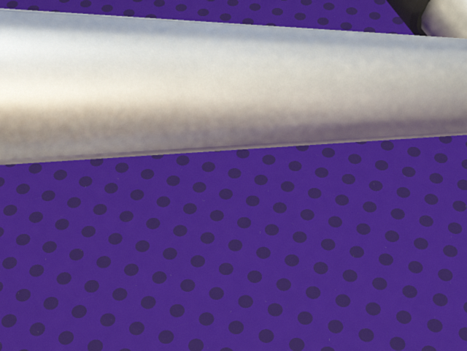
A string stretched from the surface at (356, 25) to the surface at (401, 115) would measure 159.0 cm.
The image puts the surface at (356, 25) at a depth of 193.4 cm.
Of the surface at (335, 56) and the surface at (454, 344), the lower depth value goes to the surface at (335, 56).
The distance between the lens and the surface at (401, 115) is 38.4 cm.
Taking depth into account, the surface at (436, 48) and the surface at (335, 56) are 7.4 cm apart.
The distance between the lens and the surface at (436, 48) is 40.4 cm.
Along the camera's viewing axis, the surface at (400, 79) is 37.7 cm out.
